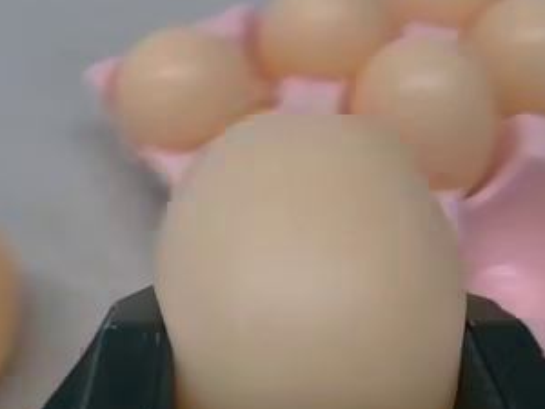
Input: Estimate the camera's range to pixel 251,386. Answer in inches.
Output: Roughly 2.8 in
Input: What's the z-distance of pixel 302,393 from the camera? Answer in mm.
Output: Roughly 70 mm
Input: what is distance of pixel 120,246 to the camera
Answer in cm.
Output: Roughly 19.5 cm
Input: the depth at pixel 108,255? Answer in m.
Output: Roughly 0.192 m
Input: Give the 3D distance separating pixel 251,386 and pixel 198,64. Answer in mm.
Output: Roughly 125 mm
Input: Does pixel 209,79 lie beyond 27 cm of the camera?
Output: No
